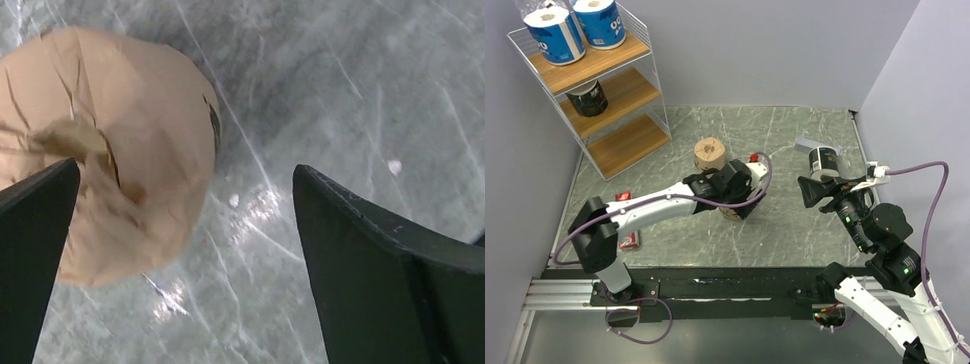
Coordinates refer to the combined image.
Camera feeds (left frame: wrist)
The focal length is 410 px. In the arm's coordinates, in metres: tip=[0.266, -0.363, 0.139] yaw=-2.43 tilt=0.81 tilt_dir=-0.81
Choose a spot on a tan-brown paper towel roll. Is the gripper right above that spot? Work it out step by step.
Tan-brown paper towel roll: pixel (109, 110)
Going straight down, the gripper lands at: (185, 169)
Gap right in the picture ~ -0.029 m
Gap up in the picture ~ 0.022 m
Picture right, in the arm's axes = (cos(yaw), sin(yaw)) = (cos(-2.43), sin(-2.43)) = (-0.757, -0.653)
Picture up, in the arm's axes = (-sin(yaw), cos(yaw)) = (0.653, -0.757)
Move = gap right * picture right + gap up * picture up = -0.029 * (-0.757, -0.653) + 0.022 * (0.653, -0.757) = (0.036, 0.002) m
New position = tip + move = (0.266, -0.363) + (0.036, 0.002) = (0.302, -0.361) m
Length of the move = sqrt(0.036**2 + 0.002**2) = 0.036 m
Lined up (within 0.02 m)? 0.036 >= 0.02, so no
